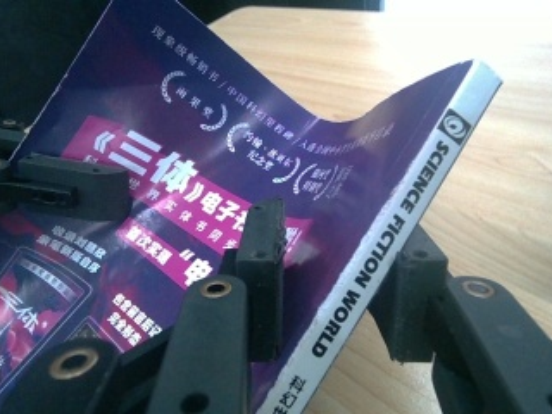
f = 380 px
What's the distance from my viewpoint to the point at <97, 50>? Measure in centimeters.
About 15.4 cm.
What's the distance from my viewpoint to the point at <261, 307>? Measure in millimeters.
About 73 mm.
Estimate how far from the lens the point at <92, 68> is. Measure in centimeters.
About 15.5 cm.
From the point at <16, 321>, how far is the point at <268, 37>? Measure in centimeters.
About 41.0 cm.
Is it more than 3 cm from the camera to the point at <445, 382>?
Yes.
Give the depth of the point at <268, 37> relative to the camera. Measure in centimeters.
About 46.3 cm.
